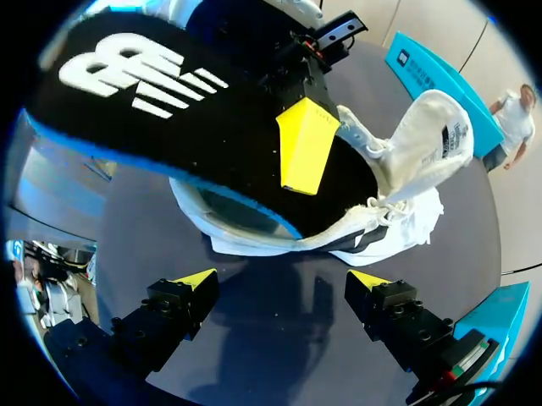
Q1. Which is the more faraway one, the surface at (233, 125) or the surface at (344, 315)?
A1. the surface at (344, 315)

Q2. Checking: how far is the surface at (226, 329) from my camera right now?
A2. 16.0 cm

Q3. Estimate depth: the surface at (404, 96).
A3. 30.6 cm

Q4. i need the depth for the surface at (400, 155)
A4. 11.1 cm

